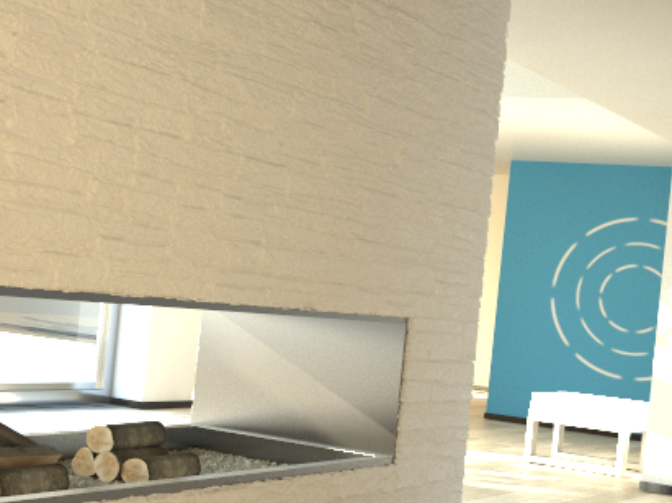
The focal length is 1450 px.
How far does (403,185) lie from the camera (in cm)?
395

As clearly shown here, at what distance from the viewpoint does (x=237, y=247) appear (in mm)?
3218

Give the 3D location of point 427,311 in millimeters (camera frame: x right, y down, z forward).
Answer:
(258, 170, 4157)

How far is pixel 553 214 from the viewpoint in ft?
40.1

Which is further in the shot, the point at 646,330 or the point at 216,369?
the point at 646,330

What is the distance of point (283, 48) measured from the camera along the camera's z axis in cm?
333

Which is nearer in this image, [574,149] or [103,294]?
[103,294]

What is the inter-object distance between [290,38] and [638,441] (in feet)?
29.3

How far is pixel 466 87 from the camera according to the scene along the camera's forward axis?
4.28 m

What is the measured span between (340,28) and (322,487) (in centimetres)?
115

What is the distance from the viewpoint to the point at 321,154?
11.6 ft

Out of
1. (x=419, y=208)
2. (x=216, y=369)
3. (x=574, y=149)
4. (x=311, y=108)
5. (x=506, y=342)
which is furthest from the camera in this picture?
(x=506, y=342)

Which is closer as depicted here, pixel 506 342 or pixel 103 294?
pixel 103 294

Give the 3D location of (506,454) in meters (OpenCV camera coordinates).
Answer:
(1.09, 1.32, 9.49)

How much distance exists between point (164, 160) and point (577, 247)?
9.47m

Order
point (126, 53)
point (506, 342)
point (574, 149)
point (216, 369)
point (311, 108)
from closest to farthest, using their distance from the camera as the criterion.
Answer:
point (126, 53) < point (311, 108) < point (216, 369) < point (574, 149) < point (506, 342)

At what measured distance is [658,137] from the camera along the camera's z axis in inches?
397

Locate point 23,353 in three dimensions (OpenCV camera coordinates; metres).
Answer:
(-2.00, 0.66, 9.17)

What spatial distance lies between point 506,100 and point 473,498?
2808 millimetres

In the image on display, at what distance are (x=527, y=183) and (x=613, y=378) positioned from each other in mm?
1770

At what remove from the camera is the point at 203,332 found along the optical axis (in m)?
4.37

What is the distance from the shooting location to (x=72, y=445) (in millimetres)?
3789

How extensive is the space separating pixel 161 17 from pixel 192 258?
514mm
